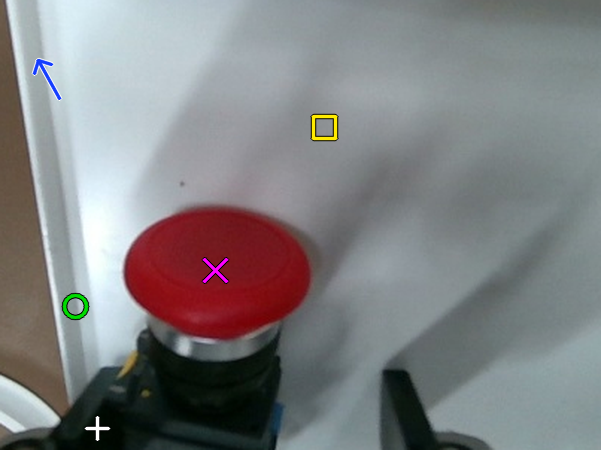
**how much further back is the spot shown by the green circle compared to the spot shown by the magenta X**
Approximately 1.0 inches.

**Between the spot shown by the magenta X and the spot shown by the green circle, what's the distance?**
Approximately 1.9 inches.

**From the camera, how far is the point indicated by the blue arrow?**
Approximately 4.4 inches.

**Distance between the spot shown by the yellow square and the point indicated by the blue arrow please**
Approximately 2.3 inches.

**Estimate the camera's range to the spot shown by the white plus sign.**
Approximately 5.2 inches.

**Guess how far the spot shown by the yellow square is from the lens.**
Approximately 4.6 inches.

